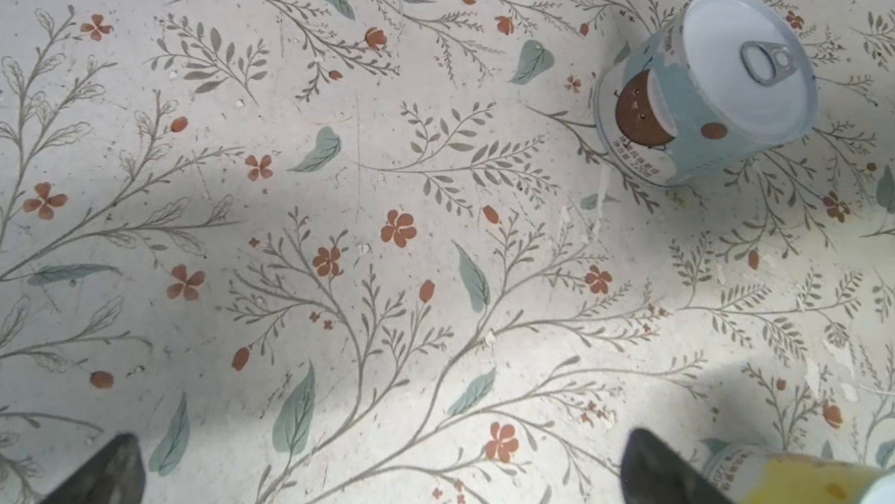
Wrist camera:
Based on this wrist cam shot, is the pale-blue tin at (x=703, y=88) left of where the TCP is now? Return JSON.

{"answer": false}

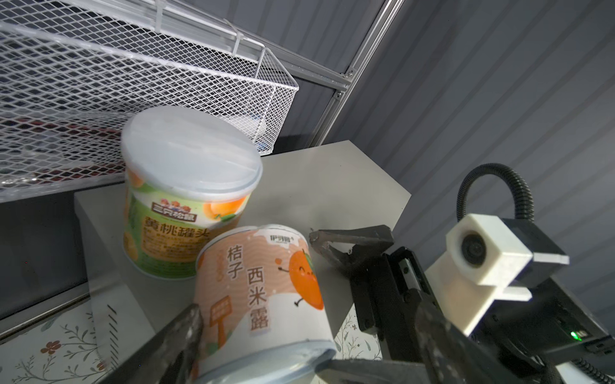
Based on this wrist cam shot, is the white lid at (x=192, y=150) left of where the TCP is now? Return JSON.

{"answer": true}

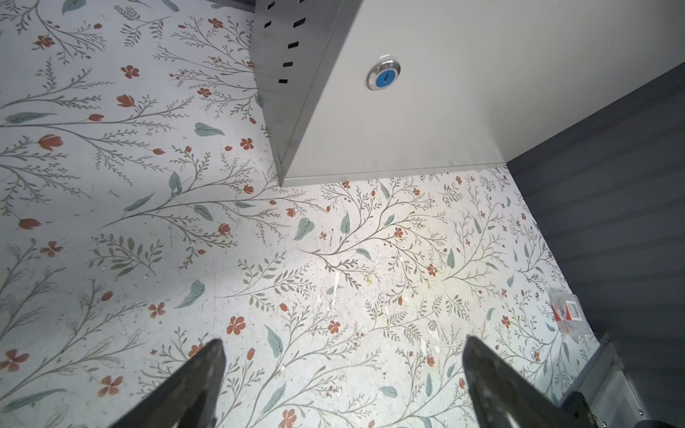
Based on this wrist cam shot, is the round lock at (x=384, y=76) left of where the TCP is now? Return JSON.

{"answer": false}

